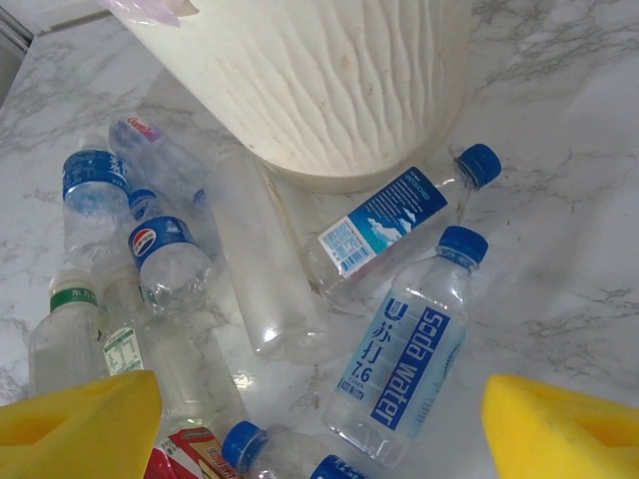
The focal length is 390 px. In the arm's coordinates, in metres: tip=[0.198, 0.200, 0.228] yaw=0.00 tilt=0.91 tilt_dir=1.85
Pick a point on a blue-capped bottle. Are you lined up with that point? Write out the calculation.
Blue-capped bottle: at (389, 386)
Going straight down, the gripper lands at: (415, 412)
Offset right in the image ≈ -0.013 m
Offset up in the image ≈ 0.015 m
Image right, in the arm's axes = (cos(yaw), sin(yaw)) = (cos(0.00), sin(0.00)) = (1.000, 0.000)
Image up, in the arm's axes = (-sin(yaw), cos(yaw)) = (0.000, 1.000)
Move = offset right × image right + offset up × image up = -0.013 × (1.000, 0.000) + 0.015 × (0.000, 1.000) = (-0.013, 0.015) m
Target = tip + move = (0.198, 0.200) + (-0.013, 0.015) = (0.185, 0.215) m
Length of the move = √((-0.013)² + 0.015²) = 0.01985 m
Lined up (within 0.02 m)? 0.01985 < 0.02, so yes
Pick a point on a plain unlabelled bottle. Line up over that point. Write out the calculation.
Plain unlabelled bottle: at (65, 356)
Going straight down, the gripper lands at: (415, 412)
Offset right in the image ≈ -0.276 m
Offset up in the image ≈ 0.042 m
Image right, in the arm's axes = (cos(yaw), sin(yaw)) = (cos(0.00), sin(0.00)) = (1.000, 0.000)
Image up, in the arm's axes = (-sin(yaw), cos(yaw)) = (0.000, 1.000)
Move = offset right × image right + offset up × image up = -0.276 × (1.000, 0.000) + 0.042 × (0.000, 1.000) = (-0.276, 0.042) m
Target = tip + move = (0.198, 0.200) + (-0.276, 0.042) = (-0.078, 0.242) m
Length of the move = √((-0.276)² + 0.042²) = 0.279 m
Lined up before moving (within 0.02 m)? 0.279 ≥ 0.02, so no
